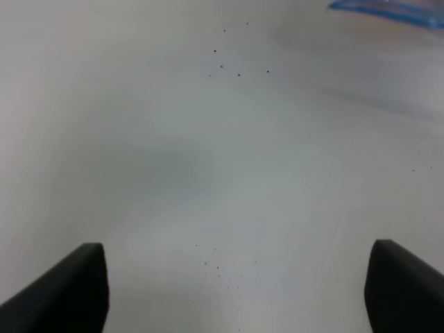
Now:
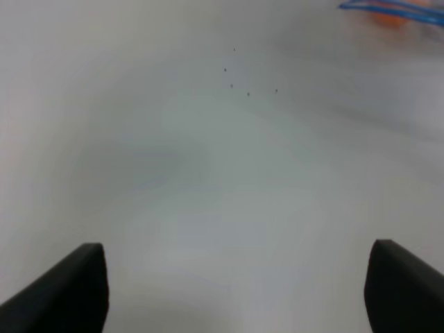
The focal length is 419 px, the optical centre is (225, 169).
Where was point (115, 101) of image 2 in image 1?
[100, 80]
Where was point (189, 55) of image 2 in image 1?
[177, 34]
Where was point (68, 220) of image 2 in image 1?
[49, 202]
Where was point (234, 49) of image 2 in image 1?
[224, 29]
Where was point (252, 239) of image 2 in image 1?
[243, 221]
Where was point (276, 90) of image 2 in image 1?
[268, 70]
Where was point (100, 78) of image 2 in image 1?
[84, 57]
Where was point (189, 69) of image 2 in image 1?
[177, 49]
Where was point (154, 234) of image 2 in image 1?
[140, 215]
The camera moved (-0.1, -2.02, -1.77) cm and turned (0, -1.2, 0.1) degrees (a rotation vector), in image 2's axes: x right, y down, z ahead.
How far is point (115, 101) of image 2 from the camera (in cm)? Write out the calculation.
In image 1: (100, 80)
Lens distortion: small
Corrected for the turn = (100, 80) rotated by (0, 1.2, -0.1) degrees = (109, 81)
Parallax in y = 81 - 101 = -20 px
Pixels from centre = 81 - 169 = -88 px
Depth = (focal length * move down - pixels from centre * move ahead) / parallax = (419 * (-2.02) - (-88) * (-1.77)) / (-20) = (-846.38 - 155.76) / (-20) = -1002.14 / (-20) = 50.1 cm
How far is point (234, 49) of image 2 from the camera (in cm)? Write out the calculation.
In image 1: (224, 29)
Lens distortion: small
Corrected for the turn = (224, 29) rotated by (0, 1.2, -0.1) degrees = (233, 29)
Parallax in y = 29 - 49 = -20 px
Pixels from centre = 29 - 169 = -140 px
Depth = (focal length * move down - pixels from centre * move ahead) / parallax = (419 * (-2.02) - (-140) * (-1.77)) / (-20) = (-846.38 - 247.8) / (-20) = -1094.18 / (-20) = 54.7 cm
